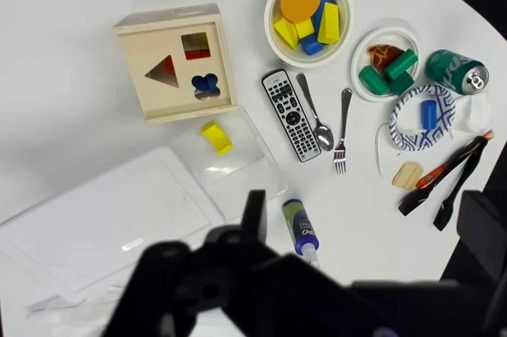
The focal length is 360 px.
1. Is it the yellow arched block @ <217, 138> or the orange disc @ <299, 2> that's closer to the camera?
the orange disc
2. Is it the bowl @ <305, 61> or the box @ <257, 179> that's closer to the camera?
the bowl
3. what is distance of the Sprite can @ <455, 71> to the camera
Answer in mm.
about 658 mm
